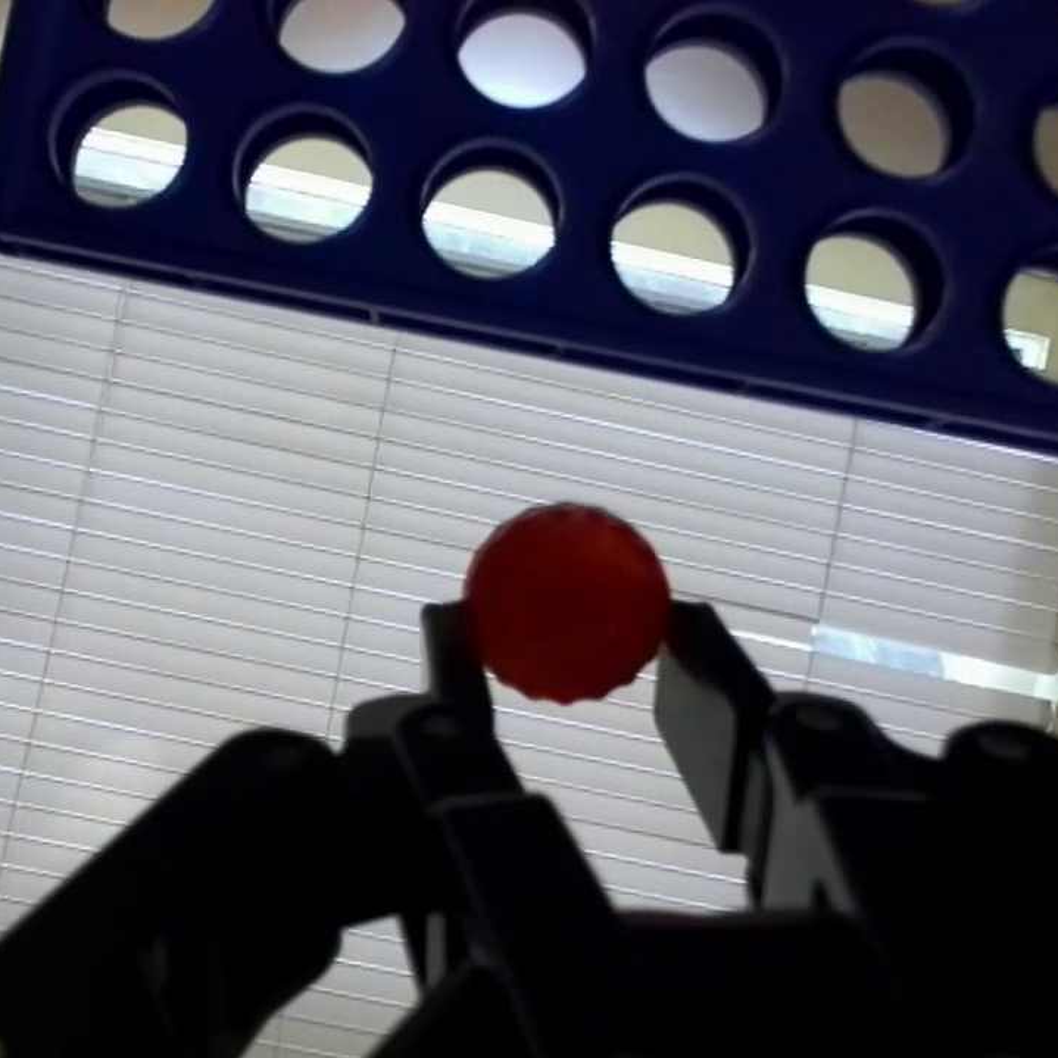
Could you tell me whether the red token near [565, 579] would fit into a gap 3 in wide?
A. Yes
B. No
A. Yes

